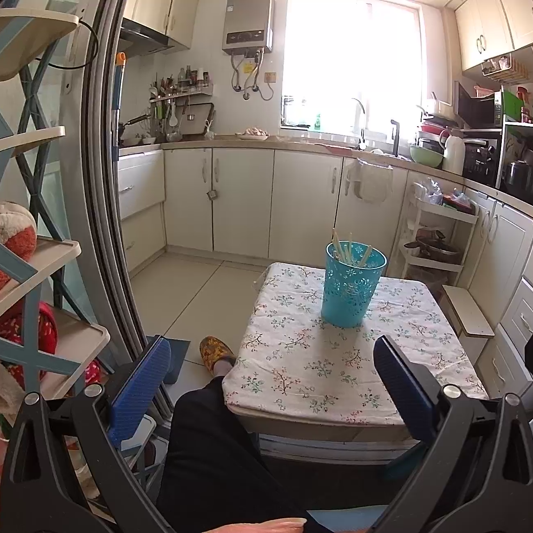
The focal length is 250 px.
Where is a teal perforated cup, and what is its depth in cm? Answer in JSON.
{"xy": [354, 287], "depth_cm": 49.3}
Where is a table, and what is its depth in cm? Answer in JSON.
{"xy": [428, 312], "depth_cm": 59.2}
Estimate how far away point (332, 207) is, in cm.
136.5
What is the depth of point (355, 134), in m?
1.647
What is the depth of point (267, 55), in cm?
144.4
